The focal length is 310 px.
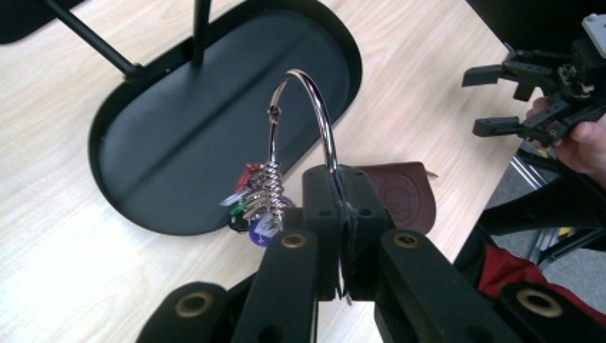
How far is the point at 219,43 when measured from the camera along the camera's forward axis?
0.322 meters

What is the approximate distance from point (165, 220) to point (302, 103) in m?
0.183

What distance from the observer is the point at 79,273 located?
0.248m

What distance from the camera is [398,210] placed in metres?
0.328

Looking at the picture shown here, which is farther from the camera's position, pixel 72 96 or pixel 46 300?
pixel 72 96

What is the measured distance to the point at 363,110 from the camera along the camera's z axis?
0.371m

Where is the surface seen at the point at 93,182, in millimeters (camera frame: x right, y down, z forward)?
(-180, 9, 265)

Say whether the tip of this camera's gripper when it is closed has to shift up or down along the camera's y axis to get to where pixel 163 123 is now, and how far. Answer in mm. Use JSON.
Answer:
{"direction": "up", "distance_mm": 53}

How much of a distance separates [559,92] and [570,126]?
0.134 ft

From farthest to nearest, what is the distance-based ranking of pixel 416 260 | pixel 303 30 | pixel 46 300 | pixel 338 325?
pixel 303 30 > pixel 338 325 > pixel 46 300 > pixel 416 260

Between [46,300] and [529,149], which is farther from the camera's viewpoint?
[529,149]

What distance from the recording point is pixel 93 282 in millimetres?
250

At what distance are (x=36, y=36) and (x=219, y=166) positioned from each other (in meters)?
0.194

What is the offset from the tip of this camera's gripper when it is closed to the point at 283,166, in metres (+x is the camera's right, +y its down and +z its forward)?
(-0.030, -0.013, 0.209)

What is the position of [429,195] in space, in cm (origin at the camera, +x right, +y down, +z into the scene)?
(14.1, 2.6, 34.5)

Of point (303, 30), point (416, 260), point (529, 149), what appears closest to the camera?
point (416, 260)

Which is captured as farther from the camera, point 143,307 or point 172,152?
point 172,152

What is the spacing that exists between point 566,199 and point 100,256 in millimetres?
602

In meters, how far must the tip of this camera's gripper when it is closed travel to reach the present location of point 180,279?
0.215

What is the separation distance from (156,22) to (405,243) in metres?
0.337

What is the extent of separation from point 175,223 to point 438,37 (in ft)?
1.370

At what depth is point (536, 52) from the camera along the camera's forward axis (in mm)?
351

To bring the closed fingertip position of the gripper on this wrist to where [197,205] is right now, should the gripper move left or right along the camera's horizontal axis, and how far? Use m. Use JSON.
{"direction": "left", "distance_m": 0.108}

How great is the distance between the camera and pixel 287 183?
0.322 m

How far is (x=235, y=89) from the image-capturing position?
0.319 m

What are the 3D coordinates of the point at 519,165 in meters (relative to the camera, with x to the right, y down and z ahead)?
(0.963, -0.030, 1.371)

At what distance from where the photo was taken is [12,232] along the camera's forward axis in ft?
0.790
